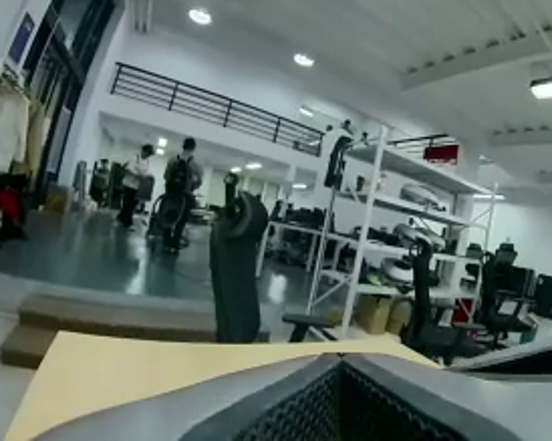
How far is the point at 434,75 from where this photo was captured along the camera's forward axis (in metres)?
2.426

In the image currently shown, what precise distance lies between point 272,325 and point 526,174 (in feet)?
14.968

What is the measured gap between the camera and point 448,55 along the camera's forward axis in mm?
2201

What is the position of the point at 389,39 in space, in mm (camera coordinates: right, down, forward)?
(941, -1590, 2273)

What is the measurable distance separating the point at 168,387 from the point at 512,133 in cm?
441.6

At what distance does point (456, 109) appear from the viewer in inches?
124.12

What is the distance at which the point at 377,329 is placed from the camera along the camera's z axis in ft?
8.104

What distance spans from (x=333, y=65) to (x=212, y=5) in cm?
118.3

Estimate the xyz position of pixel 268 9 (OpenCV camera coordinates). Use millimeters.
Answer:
(-113, -1700, 2178)

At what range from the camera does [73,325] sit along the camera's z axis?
176.4 cm

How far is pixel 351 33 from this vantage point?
92.84 inches

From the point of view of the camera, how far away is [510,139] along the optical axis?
10.380 feet

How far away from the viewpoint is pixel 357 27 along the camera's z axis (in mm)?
2247

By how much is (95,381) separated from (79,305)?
1.858 m

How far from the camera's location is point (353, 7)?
2.014 meters

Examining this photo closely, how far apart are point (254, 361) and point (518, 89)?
10.877 ft

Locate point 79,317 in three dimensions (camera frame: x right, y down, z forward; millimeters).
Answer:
(-1278, 619, 1835)

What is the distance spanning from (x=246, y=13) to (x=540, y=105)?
3.079 metres
